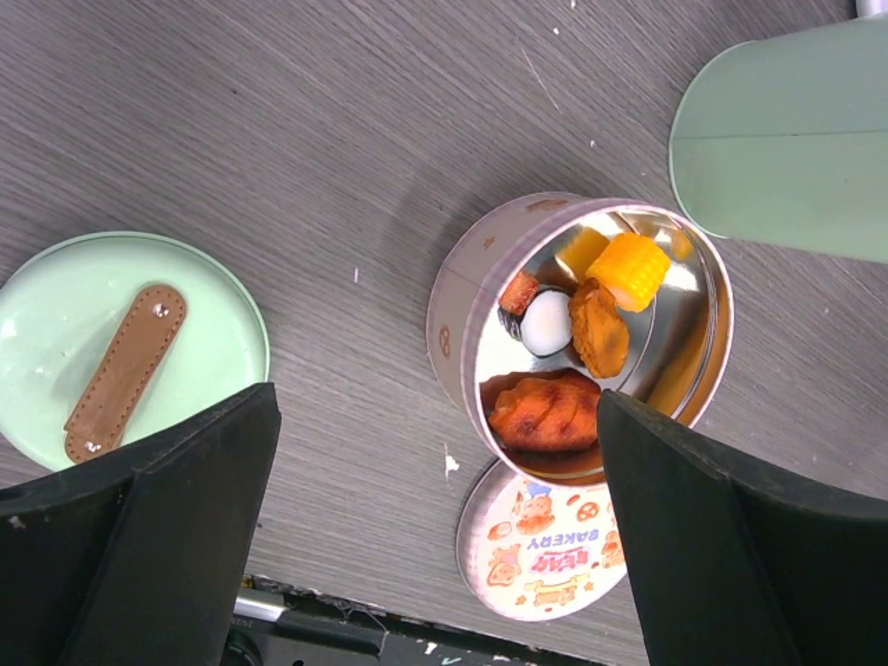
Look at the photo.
Coming at the printed bakery lid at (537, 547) from the side nearest the gripper: is that from the right or left in the image?
Left.

A stop to keep the printed bakery lid from being dragged toward the gripper should go on which side of the printed bakery lid, left or right, in the camera's view?
Left.

